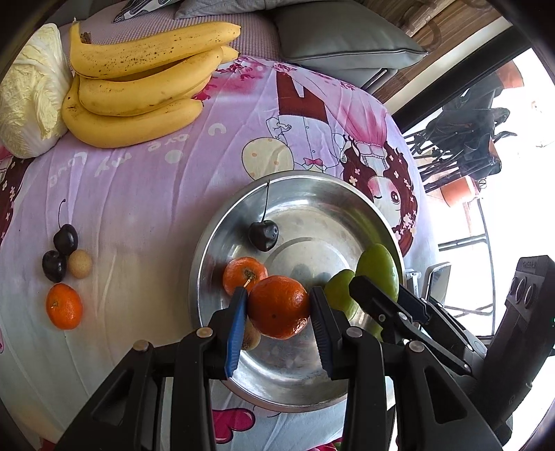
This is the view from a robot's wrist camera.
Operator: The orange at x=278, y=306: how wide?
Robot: 34 millimetres
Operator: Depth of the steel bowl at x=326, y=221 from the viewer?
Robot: 235 millimetres
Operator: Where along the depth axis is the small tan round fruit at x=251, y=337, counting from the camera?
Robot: 159 millimetres
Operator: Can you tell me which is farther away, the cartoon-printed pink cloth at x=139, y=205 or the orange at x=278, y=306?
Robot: The cartoon-printed pink cloth
